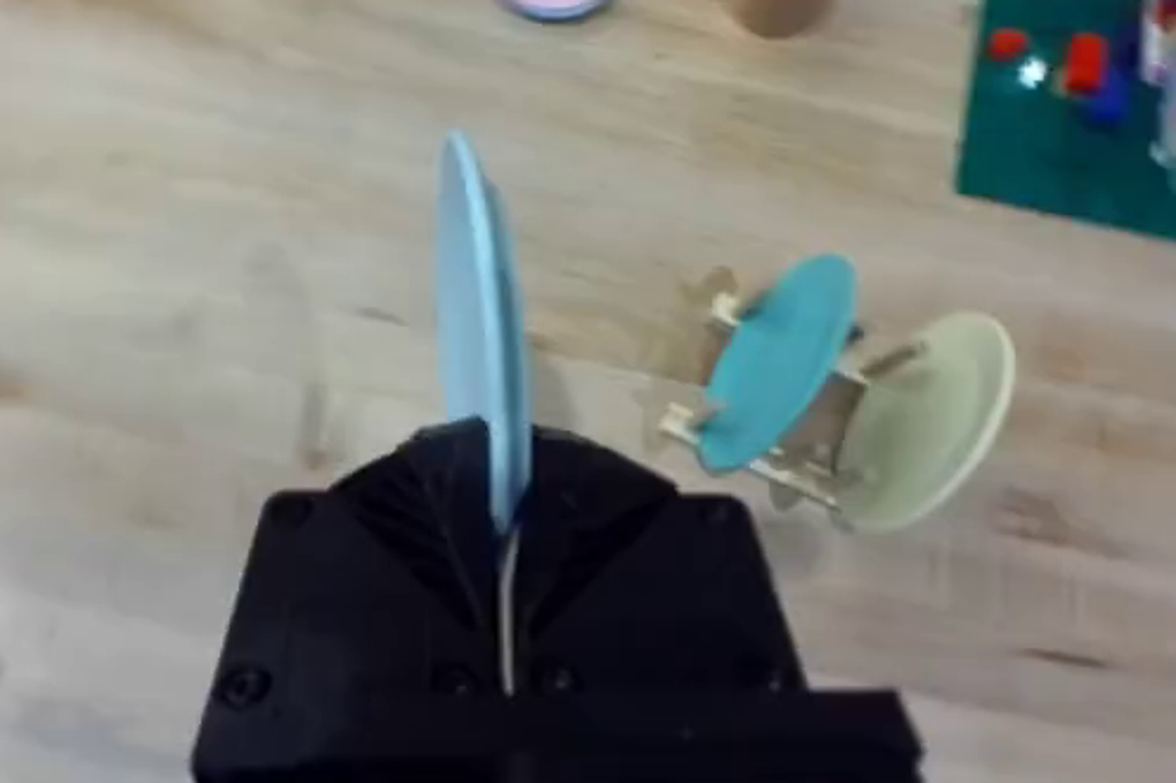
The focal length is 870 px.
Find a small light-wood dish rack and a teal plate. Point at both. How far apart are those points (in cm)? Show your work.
Small light-wood dish rack: pixel (805, 486), depth ≈ 45.2 cm
Teal plate: pixel (784, 356), depth ≈ 39.8 cm
Difference in the image plane ≈ 7.2 cm
Depth difference = 45.2 - 39.8 = 5.4 cm
Distance = √(difference in the image plane² + depth difference²) = √(7.2² + 5.4²) = 9.0 cm
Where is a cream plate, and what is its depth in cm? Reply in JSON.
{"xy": [924, 417], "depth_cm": 40.1}
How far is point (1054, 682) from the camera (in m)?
0.45
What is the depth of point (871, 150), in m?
0.51
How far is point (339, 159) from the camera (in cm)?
49.7
